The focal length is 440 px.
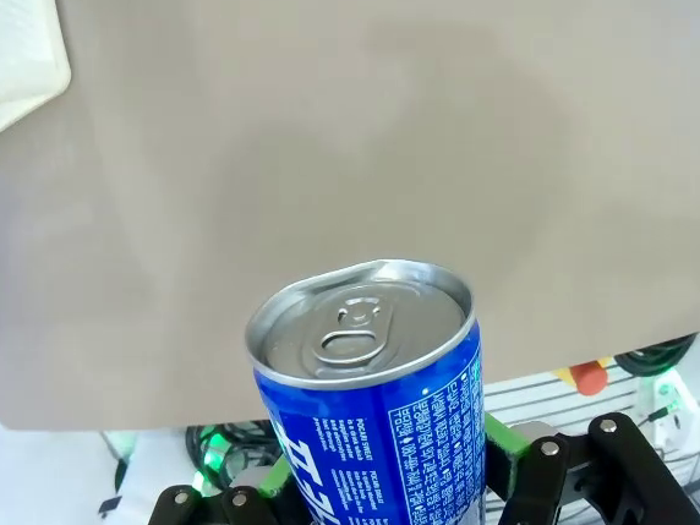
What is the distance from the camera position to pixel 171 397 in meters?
0.405

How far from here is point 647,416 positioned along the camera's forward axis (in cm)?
51.7

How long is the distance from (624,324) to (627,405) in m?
0.298

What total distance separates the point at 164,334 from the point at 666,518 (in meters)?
0.388

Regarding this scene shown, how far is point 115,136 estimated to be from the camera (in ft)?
0.994

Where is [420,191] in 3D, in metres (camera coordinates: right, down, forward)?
(0.050, -0.051, 0.310)

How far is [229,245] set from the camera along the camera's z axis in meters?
0.336

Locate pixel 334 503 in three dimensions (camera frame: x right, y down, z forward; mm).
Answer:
(-4, 58, 97)

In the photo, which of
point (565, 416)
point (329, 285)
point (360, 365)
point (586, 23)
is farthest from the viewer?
point (565, 416)

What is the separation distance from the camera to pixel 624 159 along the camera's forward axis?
0.940 ft

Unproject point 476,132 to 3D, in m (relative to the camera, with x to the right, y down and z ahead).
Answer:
(0.087, -0.090, 0.290)

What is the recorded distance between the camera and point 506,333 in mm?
353

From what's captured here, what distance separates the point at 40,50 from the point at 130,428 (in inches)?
15.36

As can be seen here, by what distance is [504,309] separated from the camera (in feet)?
1.127

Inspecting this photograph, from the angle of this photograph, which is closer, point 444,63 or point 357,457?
point 357,457

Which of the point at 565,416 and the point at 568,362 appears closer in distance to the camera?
the point at 568,362

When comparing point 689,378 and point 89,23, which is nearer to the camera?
point 89,23

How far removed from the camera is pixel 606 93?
0.880 feet

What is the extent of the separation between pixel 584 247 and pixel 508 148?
0.104 metres

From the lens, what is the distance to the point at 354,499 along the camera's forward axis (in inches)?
3.70

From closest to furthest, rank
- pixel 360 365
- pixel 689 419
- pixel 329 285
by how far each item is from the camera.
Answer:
pixel 360 365 → pixel 329 285 → pixel 689 419

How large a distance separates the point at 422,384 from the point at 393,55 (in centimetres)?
24.7

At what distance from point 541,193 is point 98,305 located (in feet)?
1.282
